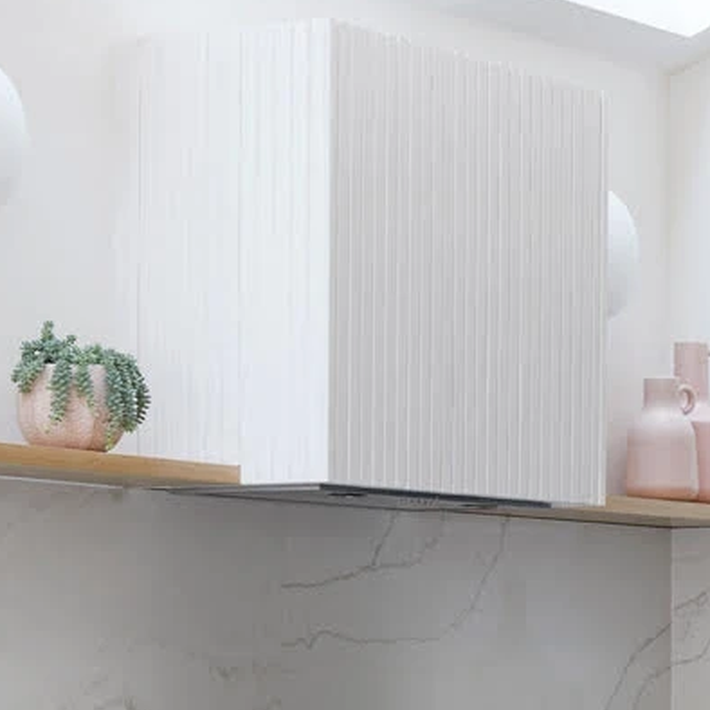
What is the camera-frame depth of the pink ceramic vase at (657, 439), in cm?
571.1
